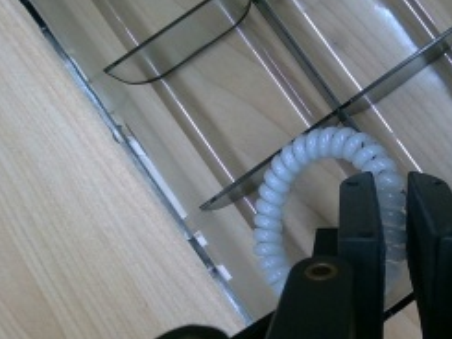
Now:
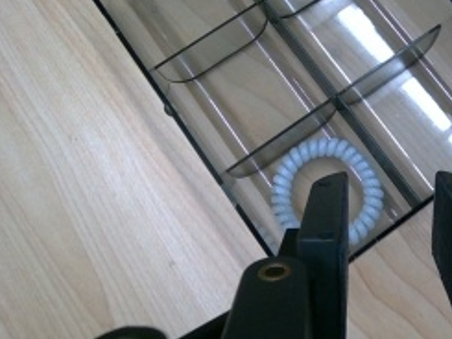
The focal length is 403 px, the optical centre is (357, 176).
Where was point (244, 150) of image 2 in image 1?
[226, 171]
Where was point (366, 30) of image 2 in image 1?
[377, 12]
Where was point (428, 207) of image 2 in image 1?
hidden
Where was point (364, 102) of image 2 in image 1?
[375, 111]
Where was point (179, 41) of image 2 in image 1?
[141, 25]
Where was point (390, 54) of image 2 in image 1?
[410, 48]
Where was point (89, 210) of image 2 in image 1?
[42, 241]
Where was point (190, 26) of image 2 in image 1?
[154, 5]
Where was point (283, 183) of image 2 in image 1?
[273, 212]
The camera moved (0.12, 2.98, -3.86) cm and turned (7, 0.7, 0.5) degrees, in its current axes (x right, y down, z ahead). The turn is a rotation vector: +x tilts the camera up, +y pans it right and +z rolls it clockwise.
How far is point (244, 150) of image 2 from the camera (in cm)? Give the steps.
Same point in image 1: (226, 171)
Lens distortion: small
Corrected for the turn = (226, 171) rotated by (-7, -0.7, -0.5) degrees = (220, 222)
Disparity in y = 222 - 150 = 72 px
Pixels from centre = 222 - 176 = 46 px
Depth = (focal length * move down - pixels from centre * move ahead) / disparity = (403 * 2.98 - 46 * (-3.86)) / 72 = (1200.94 - (-177.56)) / 72 = 1378.5 / 72 = 19.1 cm
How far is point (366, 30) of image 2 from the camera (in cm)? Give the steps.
Same point in image 1: (377, 12)
Lens distortion: small
Corrected for the turn = (377, 12) rotated by (-7, -0.7, -0.5) degrees = (370, 67)
Disparity in y = 67 - 30 = 37 px
Pixels from centre = 67 - 176 = -109 px
Depth = (focal length * move down - pixels from centre * move ahead) / disparity = (403 * 2.98 - (-109) * (-3.86)) / 37 = (1200.94 - 420.74) / 37 = 780.2 / 37 = 21.1 cm
